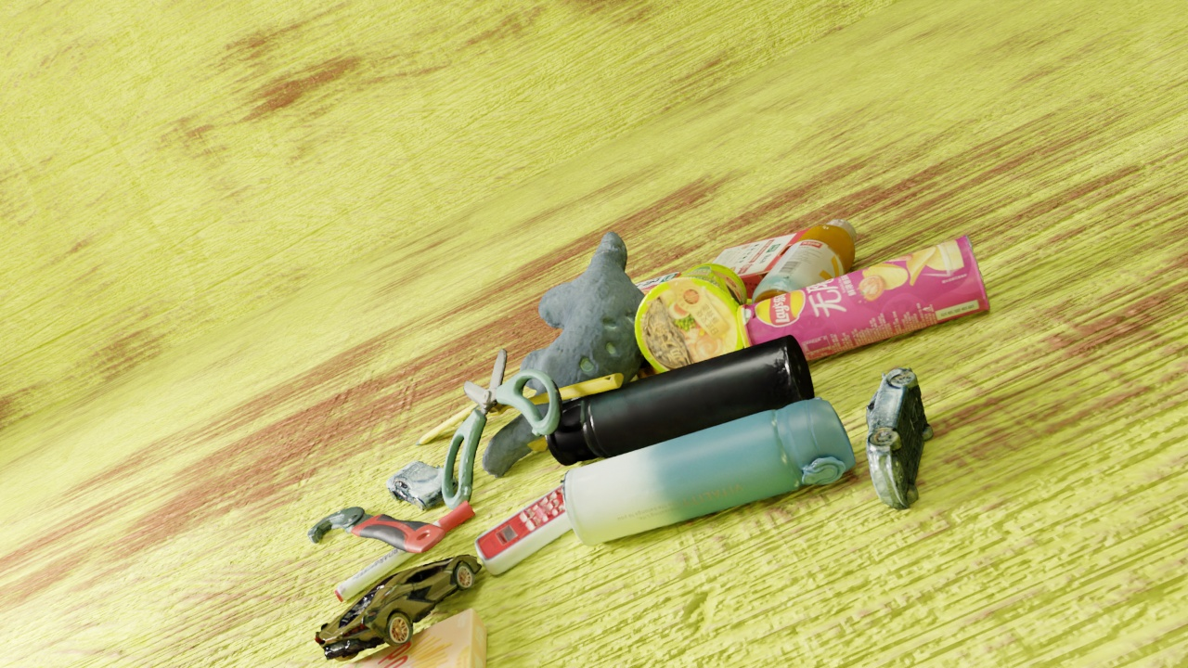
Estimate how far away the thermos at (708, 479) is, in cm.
65.2
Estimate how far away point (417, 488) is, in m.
0.90
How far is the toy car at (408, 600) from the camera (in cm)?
67.3
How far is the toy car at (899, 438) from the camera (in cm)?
59.8
